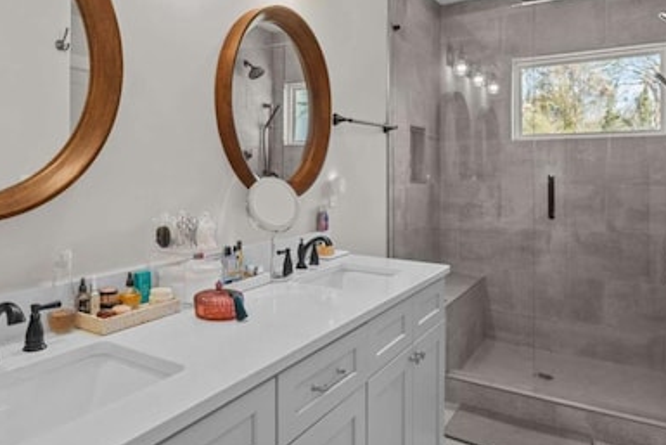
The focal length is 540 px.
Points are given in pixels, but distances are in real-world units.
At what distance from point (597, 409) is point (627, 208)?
1.20 meters

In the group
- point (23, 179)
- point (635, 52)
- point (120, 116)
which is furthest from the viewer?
point (635, 52)

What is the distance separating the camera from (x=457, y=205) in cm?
391

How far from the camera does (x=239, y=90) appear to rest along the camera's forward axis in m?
1.95

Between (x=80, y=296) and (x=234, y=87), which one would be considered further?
(x=234, y=87)

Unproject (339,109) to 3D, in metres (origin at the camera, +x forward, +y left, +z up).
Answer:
(2.67, -0.03, 0.56)

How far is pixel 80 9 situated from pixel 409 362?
5.06ft

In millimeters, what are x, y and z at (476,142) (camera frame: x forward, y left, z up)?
(3775, -932, 544)

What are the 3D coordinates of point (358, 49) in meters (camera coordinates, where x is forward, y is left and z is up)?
(2.86, -0.13, 0.92)

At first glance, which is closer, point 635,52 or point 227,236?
point 227,236

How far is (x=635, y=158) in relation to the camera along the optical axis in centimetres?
344

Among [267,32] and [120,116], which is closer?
[120,116]

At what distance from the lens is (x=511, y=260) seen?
376cm

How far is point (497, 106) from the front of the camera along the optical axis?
3.67 metres

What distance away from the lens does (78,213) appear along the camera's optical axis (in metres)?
1.37

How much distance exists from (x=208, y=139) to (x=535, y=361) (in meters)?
2.61

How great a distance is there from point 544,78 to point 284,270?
7.79ft

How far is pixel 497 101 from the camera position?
3665 millimetres

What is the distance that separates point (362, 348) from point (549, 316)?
2447 millimetres

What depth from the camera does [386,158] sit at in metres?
3.22

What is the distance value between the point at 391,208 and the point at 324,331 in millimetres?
1937

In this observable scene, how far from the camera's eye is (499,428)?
2980 millimetres

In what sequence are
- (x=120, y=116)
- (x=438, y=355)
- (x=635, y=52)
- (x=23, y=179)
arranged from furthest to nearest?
1. (x=635, y=52)
2. (x=438, y=355)
3. (x=120, y=116)
4. (x=23, y=179)
